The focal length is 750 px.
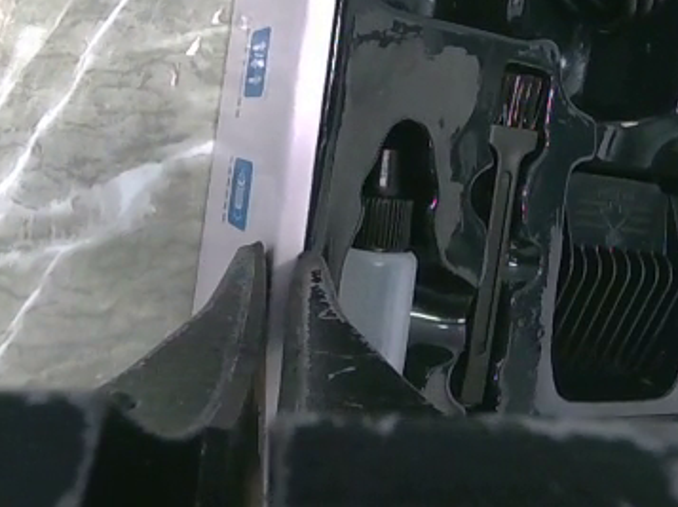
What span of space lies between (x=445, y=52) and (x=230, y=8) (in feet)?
0.21

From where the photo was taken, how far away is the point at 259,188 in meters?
0.16

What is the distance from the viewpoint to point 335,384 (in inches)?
3.30

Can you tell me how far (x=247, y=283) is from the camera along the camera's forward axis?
12.1cm

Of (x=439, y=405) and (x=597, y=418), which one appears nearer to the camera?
(x=439, y=405)

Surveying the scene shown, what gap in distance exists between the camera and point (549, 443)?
34 millimetres

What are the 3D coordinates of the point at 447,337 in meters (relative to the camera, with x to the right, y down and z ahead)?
(0.024, 0.019, 0.172)

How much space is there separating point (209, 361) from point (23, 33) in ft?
0.40

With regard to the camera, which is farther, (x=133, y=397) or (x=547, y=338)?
(x=547, y=338)

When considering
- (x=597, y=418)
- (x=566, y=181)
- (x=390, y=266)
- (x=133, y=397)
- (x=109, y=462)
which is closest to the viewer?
(x=109, y=462)

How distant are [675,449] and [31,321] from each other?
0.18 meters

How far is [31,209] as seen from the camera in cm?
18.1

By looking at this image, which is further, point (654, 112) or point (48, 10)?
point (654, 112)

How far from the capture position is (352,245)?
16.0cm

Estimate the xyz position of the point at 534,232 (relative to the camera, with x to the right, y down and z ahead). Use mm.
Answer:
(46, -5, 179)

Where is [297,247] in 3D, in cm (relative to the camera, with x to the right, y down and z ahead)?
(-0.8, -0.1, 14.3)

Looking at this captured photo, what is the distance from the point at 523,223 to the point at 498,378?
0.122ft

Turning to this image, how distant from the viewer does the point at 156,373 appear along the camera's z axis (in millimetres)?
86

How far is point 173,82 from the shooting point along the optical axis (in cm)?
18.9

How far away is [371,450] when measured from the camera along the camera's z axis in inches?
1.33

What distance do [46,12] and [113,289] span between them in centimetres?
7.2

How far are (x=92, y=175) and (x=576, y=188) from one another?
12.4cm

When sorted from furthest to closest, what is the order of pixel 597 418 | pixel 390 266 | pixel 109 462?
pixel 597 418 → pixel 390 266 → pixel 109 462
